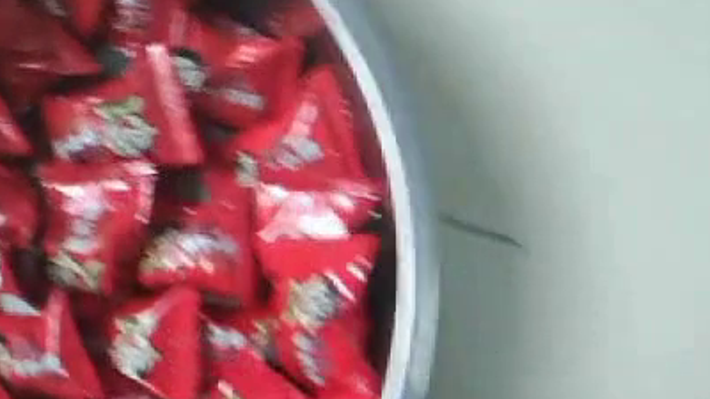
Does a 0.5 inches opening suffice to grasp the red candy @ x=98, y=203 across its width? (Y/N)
N
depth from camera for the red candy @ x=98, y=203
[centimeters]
Close to 20.9 centimeters.
